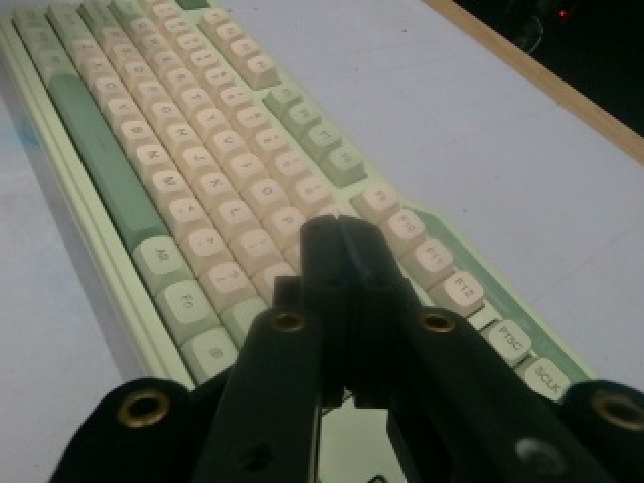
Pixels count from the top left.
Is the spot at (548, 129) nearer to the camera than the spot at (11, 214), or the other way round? spot at (11, 214)
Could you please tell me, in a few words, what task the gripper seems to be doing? Working on a keyboard
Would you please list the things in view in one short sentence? A green and cream keyboard and a black gripper are in view on a pale surface, with a dark area in the corner.
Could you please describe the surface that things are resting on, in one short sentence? Things are resting on a pale, whitish-lavender flat surface with a light wooden edge.
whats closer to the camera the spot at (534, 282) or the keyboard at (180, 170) keyboard at (180, 170)
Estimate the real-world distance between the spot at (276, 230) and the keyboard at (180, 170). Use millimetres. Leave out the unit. 58
